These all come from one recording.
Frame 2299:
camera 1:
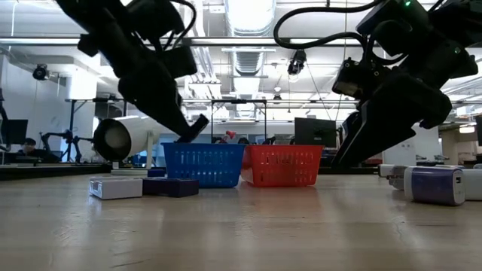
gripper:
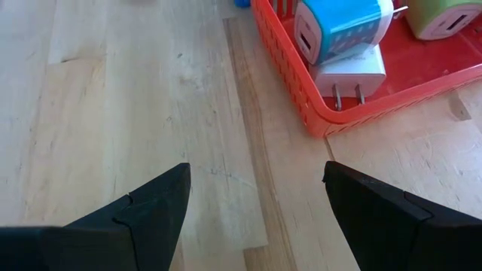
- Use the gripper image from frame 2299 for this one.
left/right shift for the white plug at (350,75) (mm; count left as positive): -47
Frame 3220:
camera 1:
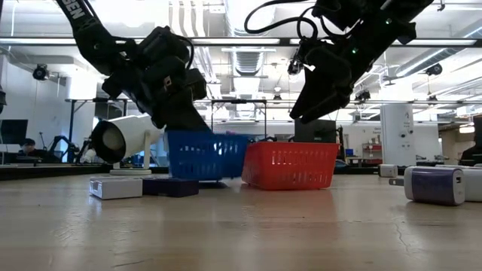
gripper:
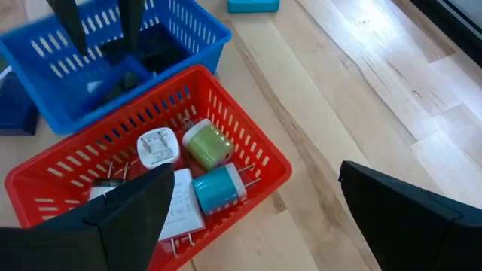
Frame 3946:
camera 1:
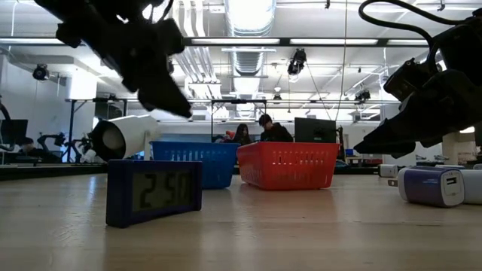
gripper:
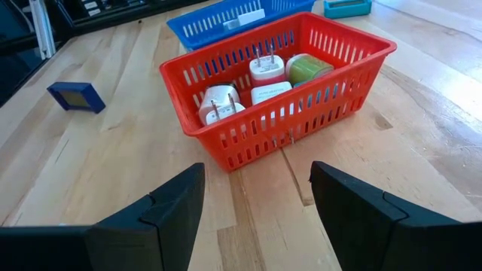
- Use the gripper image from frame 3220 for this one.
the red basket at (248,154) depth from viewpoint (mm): 196
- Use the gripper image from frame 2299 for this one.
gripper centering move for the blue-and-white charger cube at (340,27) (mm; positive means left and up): -33, 63
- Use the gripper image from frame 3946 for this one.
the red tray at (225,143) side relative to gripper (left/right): left
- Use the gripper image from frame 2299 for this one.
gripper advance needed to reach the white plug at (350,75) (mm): 35
